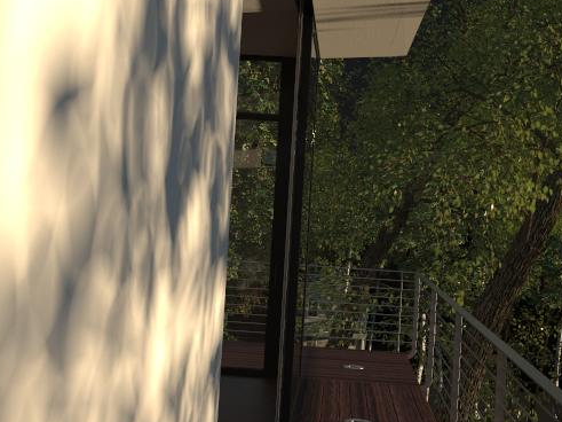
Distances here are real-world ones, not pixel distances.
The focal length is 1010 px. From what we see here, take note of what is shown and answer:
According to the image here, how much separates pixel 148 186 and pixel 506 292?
1051 cm

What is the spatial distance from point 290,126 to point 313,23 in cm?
188

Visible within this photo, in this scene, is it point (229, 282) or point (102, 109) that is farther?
point (229, 282)

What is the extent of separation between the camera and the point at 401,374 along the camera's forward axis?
27.4 ft

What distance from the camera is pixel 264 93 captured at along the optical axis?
7.85 meters

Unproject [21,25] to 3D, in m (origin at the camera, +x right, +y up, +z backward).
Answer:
(-0.07, 0.05, -0.27)

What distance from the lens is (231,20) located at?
759 millimetres

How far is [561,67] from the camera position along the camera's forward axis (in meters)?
15.8

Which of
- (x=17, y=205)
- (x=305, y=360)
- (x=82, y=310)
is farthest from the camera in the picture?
(x=305, y=360)

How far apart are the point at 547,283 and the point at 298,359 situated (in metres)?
35.1

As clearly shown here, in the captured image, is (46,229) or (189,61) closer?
(46,229)

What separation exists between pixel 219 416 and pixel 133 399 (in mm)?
6009

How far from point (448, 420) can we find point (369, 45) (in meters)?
4.40

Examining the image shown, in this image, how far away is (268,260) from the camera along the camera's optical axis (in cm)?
786

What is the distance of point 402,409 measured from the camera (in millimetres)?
6870

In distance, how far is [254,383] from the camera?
7.57 m

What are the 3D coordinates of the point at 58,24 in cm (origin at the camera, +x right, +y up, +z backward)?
(-7, 6, -31)

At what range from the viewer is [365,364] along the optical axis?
8778 mm

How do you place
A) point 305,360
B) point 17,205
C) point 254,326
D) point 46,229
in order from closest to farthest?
point 17,205 < point 46,229 < point 254,326 < point 305,360

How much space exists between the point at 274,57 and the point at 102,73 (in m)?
7.56

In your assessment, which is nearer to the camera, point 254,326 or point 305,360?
point 254,326

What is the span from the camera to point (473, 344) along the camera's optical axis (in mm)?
10552

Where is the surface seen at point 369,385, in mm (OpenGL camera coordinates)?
(667, -1322, -7718)
